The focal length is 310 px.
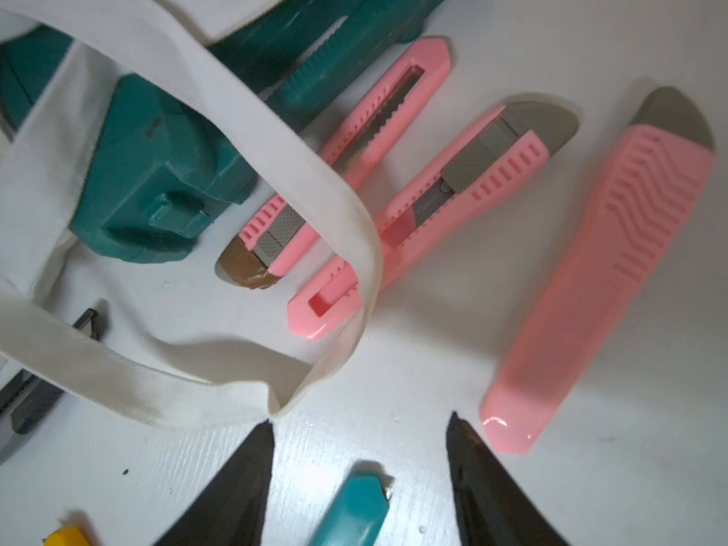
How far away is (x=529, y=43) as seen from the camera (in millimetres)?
153

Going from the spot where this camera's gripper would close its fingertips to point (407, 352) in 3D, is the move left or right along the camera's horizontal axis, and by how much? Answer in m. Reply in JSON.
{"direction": "right", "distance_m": 0.024}

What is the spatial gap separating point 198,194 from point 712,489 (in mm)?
248

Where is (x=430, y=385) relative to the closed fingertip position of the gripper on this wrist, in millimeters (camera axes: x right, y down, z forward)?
(35, 2, 56)

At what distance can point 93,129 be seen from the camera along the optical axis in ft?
0.390

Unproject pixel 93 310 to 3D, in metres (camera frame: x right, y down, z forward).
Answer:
(-0.166, 0.021, 0.183)

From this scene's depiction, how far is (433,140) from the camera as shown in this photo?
15.8cm

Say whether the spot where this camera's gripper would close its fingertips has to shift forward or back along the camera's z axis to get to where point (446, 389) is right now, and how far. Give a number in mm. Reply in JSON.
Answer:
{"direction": "forward", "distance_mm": 55}

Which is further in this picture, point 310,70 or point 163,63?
point 310,70

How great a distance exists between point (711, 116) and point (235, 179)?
21.5cm

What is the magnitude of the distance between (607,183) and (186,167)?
17.5cm

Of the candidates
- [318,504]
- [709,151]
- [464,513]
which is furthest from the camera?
[318,504]

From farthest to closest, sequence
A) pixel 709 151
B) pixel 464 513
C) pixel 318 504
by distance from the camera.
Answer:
pixel 318 504, pixel 709 151, pixel 464 513

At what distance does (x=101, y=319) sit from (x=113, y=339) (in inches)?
0.59

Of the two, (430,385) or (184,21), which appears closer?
(184,21)

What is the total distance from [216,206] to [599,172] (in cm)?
18.4

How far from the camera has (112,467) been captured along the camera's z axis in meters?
0.179

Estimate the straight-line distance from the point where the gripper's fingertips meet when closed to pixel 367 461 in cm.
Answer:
7.1

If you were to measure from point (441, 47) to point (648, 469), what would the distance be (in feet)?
0.658

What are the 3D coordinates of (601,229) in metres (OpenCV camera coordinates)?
(0.100, -0.017, 0.132)

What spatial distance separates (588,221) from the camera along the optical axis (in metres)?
0.137

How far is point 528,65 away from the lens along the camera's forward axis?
0.152 meters

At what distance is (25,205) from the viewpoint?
11.8cm

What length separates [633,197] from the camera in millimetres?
131

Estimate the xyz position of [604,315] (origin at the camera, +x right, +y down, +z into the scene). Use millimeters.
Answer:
(100, 16, 131)

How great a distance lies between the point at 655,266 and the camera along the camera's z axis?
0.140 metres
